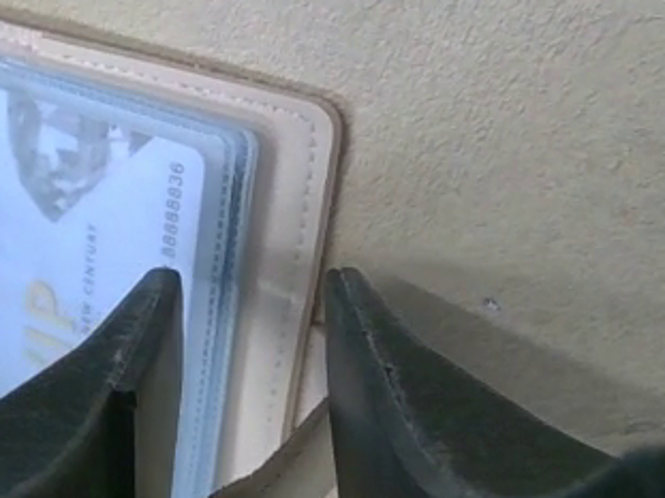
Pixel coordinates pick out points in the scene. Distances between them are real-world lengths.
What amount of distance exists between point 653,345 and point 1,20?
0.416 feet

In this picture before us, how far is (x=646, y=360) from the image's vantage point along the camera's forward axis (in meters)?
0.144

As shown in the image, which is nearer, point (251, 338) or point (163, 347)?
point (163, 347)

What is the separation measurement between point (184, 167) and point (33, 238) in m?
0.038

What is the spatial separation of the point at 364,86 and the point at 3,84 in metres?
0.070

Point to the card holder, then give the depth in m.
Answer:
(311, 144), 0.152 m

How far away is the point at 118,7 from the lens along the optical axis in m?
0.158

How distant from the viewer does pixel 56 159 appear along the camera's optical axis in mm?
168

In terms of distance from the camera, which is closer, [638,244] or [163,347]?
[163,347]

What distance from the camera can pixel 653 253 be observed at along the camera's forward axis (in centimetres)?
13.8

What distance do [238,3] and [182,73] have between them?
0.053 ft

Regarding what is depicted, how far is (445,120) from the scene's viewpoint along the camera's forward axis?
14.3cm

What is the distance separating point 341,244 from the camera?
0.518ft

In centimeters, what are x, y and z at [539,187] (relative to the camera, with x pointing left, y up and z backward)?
(-3.1, 0.9, -14.1)

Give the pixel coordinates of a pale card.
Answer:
(65, 242)

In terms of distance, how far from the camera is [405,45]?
0.463 ft

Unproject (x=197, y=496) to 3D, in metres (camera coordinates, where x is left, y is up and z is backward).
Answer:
(0.027, -0.048, -0.182)

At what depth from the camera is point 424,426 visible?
0.086m

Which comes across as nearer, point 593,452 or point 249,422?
point 593,452
